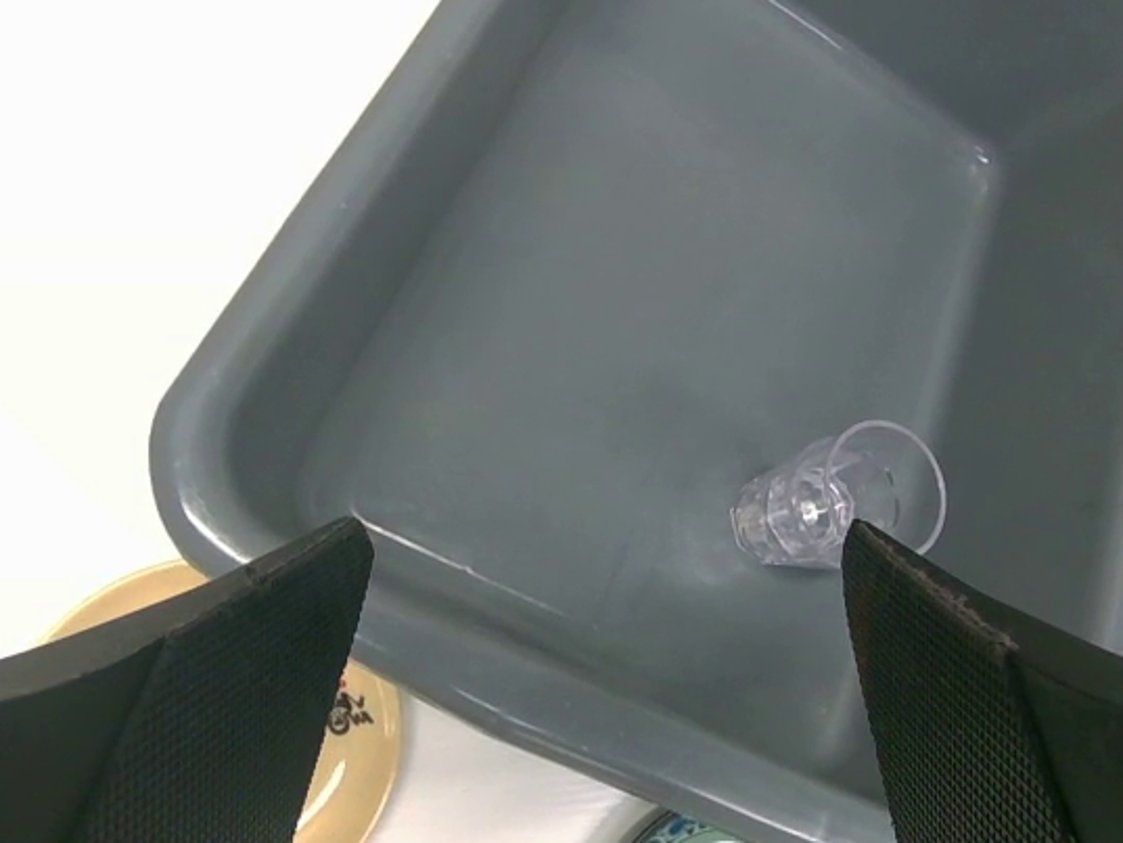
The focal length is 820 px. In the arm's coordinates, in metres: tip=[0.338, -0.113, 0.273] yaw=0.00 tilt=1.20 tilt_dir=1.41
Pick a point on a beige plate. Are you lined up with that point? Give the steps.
Beige plate: at (362, 749)
Going straight down, the gripper lands at: (414, 624)
Error right in the picture ≈ -0.018 m
Error up in the picture ≈ -0.054 m
Picture right, in the arm's axes = (cos(yaw), sin(yaw)) = (cos(0.00), sin(0.00)) = (1.000, 0.000)
Picture up, in the arm's axes = (-sin(yaw), cos(yaw)) = (0.000, 1.000)
Move = error right × picture right + error up × picture up = -0.018 × (1.000, 0.000) + (-0.054) × (0.000, 1.000) = (-0.018, -0.054) m
New position = tip + move = (0.338, -0.113) + (-0.018, -0.054) = (0.320, -0.167) m
Distance to move = √((-0.018)² + (-0.054)²) = 0.057 m
Lined up (within 0.02 m)? 0.057 ≥ 0.02, so no
